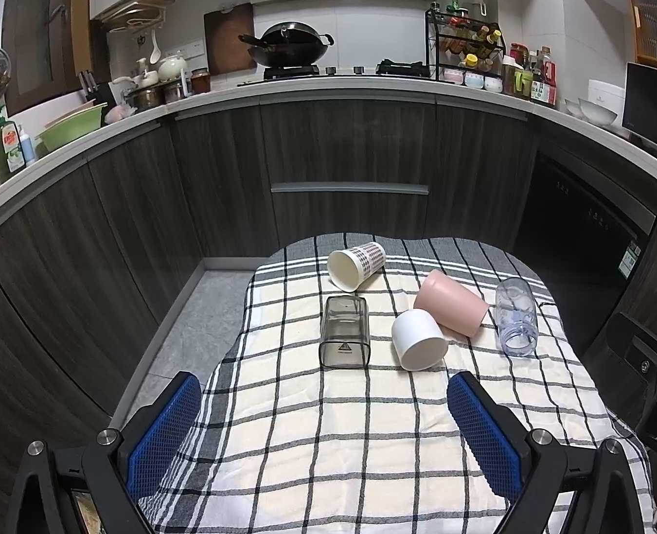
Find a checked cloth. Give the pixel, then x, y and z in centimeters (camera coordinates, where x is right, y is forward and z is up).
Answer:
[352,446], at (2.8, 30.1, -20.6)

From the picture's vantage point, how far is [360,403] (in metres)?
0.349

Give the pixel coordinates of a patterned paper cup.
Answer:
(355, 266)

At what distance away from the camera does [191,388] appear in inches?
3.71

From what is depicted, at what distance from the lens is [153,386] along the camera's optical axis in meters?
0.885

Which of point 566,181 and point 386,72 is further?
point 386,72

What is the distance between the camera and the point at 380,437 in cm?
30.8

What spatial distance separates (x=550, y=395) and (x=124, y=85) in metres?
1.996

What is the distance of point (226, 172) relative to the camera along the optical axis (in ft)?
3.547

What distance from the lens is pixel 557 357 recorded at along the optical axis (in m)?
0.368

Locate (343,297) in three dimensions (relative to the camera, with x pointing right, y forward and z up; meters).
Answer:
(0.023, 0.460, -0.047)

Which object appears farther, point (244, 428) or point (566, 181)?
point (566, 181)

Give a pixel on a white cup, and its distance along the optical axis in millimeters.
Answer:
(418, 340), 351 millimeters

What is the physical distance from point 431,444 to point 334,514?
0.140 metres

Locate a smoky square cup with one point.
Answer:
(345, 331)

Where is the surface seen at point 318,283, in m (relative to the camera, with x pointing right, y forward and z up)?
(-0.019, 0.544, -0.030)

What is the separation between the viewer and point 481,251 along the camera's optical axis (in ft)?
2.004

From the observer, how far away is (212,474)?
26.3 centimetres

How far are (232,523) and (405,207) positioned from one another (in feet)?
3.586

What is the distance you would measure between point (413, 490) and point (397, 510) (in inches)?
1.16

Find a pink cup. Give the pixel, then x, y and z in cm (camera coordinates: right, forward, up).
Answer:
[452, 303], at (18.2, 41.2, -5.2)

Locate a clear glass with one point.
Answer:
[516,322]

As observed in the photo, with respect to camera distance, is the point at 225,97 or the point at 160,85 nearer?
the point at 225,97
